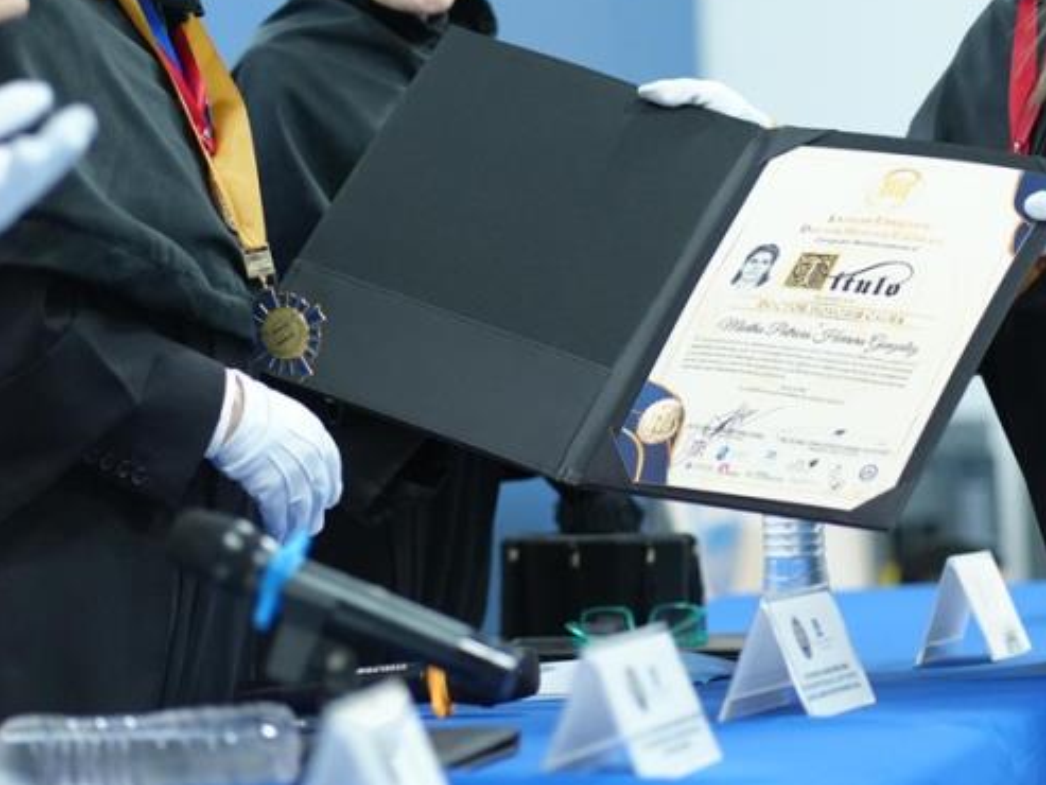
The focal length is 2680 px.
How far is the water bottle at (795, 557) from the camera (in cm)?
385.9
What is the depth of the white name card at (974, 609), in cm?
343.8
